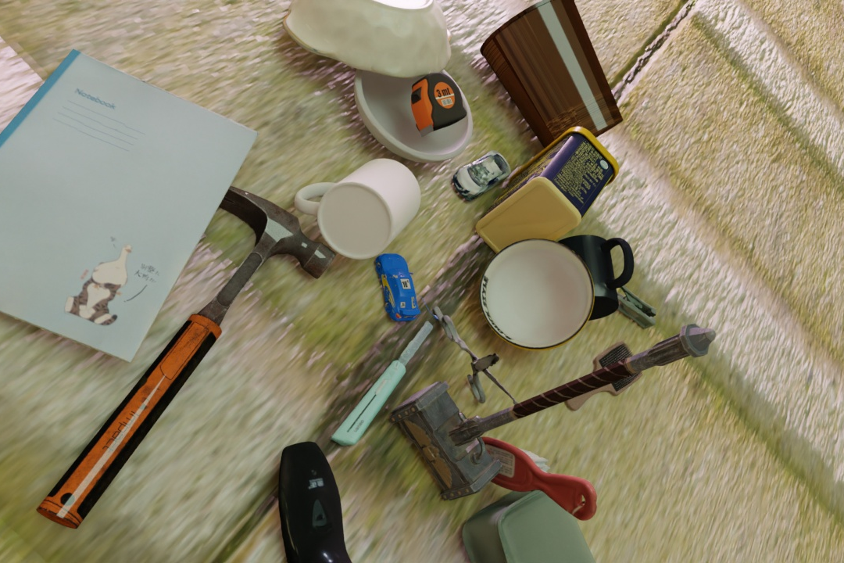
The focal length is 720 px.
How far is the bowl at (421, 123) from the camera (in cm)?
80.7
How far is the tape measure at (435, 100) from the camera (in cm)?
77.3
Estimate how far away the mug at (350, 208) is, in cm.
69.0
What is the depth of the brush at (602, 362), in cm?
82.1
